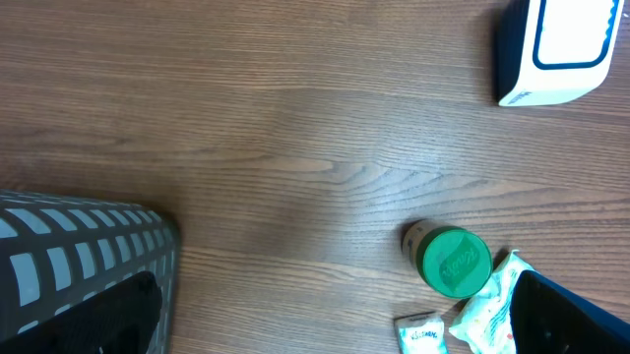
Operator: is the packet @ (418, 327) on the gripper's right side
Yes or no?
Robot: yes
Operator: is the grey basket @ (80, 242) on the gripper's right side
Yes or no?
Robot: no
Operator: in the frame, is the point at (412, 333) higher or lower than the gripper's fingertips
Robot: lower
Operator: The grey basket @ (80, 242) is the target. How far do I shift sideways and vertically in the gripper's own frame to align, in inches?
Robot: left: 5.9, down: 2.1
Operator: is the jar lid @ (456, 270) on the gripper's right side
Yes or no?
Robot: yes
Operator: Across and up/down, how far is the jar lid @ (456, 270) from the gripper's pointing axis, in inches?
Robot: right: 5.2, down: 5.4
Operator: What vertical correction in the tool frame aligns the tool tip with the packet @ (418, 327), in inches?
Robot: down: 9.2
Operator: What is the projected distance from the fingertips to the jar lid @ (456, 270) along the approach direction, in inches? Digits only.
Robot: 6.2
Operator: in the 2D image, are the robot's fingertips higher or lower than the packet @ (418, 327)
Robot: higher
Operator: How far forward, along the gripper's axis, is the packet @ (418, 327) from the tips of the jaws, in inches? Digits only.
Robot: 6.8
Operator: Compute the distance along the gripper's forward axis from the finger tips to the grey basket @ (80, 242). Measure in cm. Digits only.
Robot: 9.1
